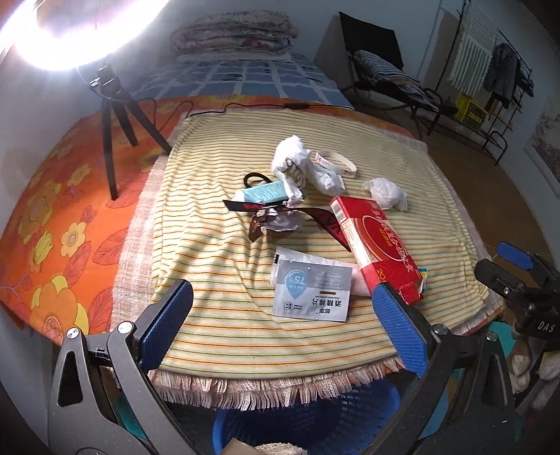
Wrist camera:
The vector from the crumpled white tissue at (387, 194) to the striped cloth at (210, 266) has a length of 26.7 centimeters.
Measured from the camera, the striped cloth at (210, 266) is 22.0 centimeters away.
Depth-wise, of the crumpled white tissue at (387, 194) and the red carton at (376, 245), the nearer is the red carton.
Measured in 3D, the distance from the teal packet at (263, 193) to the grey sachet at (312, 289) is 13.4 centimeters.
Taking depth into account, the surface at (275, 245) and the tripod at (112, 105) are 32.1 centimeters apart.
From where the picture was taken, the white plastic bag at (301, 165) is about 25.1 centimeters away.
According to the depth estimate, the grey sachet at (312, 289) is 21.4 centimeters from the camera.
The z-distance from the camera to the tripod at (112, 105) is 21.4 centimeters.
